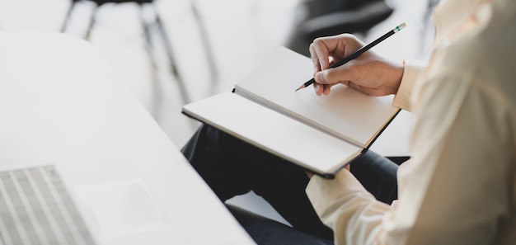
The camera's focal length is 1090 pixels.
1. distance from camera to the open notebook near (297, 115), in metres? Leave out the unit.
1.339
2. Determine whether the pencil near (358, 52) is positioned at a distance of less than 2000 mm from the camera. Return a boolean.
True
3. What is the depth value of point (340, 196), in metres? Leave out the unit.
1.237
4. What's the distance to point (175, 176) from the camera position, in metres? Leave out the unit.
1.143
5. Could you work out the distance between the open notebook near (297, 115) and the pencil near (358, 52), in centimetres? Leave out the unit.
13.8
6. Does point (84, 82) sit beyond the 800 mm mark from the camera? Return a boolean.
True
